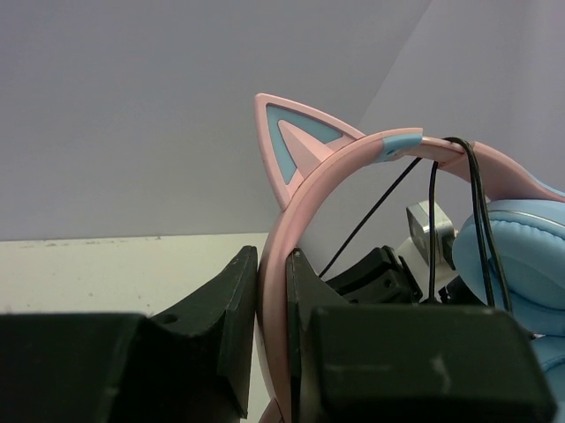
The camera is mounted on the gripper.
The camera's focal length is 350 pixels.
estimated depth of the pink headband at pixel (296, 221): 13.1 cm
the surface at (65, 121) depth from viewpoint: 49.6 cm
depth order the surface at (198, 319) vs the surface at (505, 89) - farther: the surface at (505, 89)
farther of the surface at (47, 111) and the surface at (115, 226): the surface at (115, 226)
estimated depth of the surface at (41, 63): 43.2 cm
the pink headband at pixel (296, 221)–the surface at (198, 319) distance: 6.5 cm
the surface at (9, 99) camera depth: 44.3 cm
